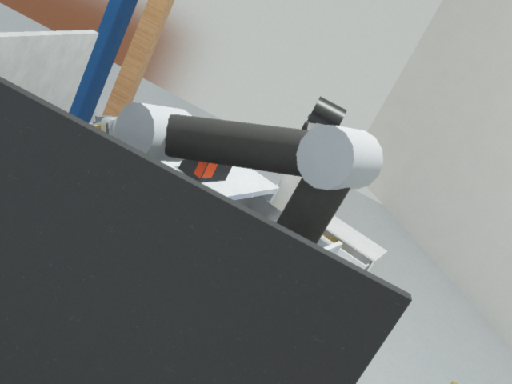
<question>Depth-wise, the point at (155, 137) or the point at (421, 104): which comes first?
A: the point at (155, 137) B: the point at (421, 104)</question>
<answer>A</answer>
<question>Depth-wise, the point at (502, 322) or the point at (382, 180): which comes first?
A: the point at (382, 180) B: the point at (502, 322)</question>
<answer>B</answer>
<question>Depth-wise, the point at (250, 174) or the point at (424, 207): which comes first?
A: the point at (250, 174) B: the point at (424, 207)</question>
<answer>A</answer>
